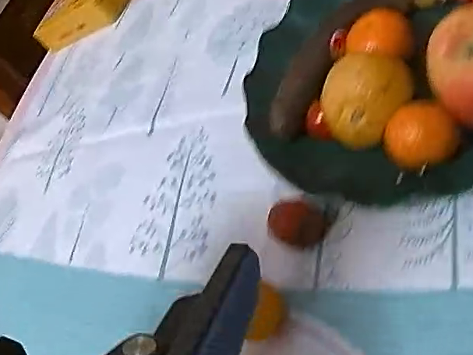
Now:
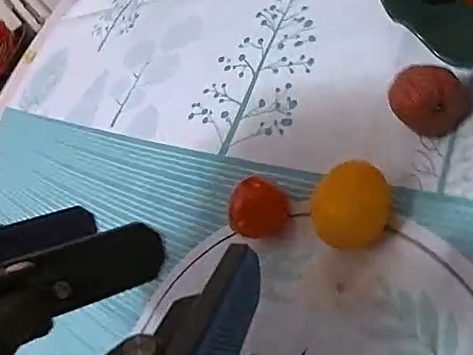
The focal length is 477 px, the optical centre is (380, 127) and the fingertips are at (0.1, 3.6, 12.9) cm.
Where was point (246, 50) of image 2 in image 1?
[164, 190]
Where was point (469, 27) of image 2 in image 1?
[320, 160]
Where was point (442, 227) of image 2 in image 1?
[321, 314]
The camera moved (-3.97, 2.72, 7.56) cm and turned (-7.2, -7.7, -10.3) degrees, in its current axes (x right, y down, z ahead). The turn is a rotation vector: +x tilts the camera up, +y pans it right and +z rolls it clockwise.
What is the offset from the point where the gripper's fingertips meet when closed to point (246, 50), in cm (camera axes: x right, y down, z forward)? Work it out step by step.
In image 1: (164, 190)
Lens distortion: too large to triangulate
Depth ≈ 30.0 cm
Right of the camera ≈ -8.7 cm
Down from the camera ≈ -5.0 cm
Offset = (right, down, depth) - fingertips = (-8.7, -5.0, 30.0) - (0.1, 3.6, 12.9) = (-8.8, -8.6, 17.1) cm
Between the fingers? no
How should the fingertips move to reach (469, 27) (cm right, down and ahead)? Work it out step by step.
In image 1: (320, 160)
Lens distortion: small
Without the rotation = (320, 160) rotated by (7.2, 7.7, 10.3) degrees = (385, 95)
Shift in x = 385 - 469 = -84 px
Pixels from centre = 385 - 380 = 5 px
Depth = (focal length · move right - pixels from centre · move ahead) / shift = (477 · (-3.97) - 5 · 7.56) / (-84) = (-1893.69 - 37.8) / (-84) = -1931.49 / (-84) = 23.0 cm
Right of the camera = (x - centre x) · depth / focal length = (469 - 380) · 23.0 / 477 = 4.3 cm
Down from the camera = (y - centre y) · depth / focal length = (27 - 127) · 23.0 / 477 = -4.8 cm
Offset = (right, down, depth) - fingertips = (4.3, -4.8, 23.0) - (0.1, 3.6, 12.9) = (4.2, -8.4, 10.1) cm
Between the fingers? no
